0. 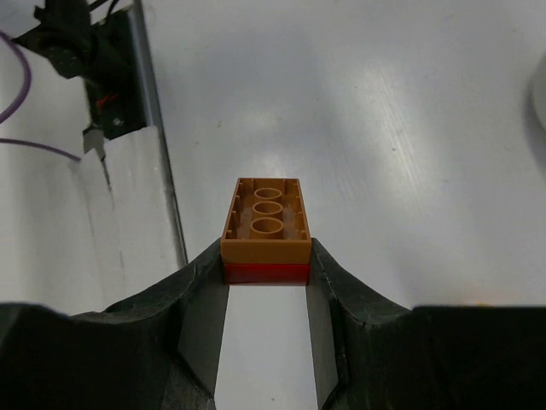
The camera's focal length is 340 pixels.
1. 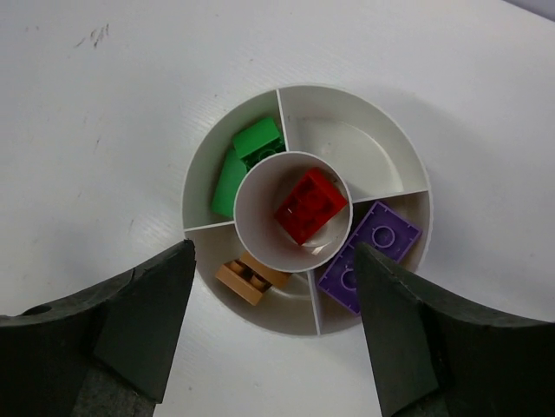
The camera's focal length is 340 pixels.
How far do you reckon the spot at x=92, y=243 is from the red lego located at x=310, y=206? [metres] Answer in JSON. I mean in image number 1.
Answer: {"result_m": 0.245}
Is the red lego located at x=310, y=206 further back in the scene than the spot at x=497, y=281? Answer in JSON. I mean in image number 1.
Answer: {"result": false}
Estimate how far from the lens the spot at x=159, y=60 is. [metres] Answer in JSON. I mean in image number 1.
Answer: {"result_m": 0.317}
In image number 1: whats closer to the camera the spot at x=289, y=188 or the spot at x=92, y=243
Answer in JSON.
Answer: {"result": "spot at x=289, y=188"}
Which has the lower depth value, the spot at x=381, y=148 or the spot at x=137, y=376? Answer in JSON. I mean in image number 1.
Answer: {"result": "spot at x=137, y=376"}
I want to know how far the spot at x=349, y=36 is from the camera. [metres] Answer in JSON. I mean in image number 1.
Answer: {"result_m": 0.284}
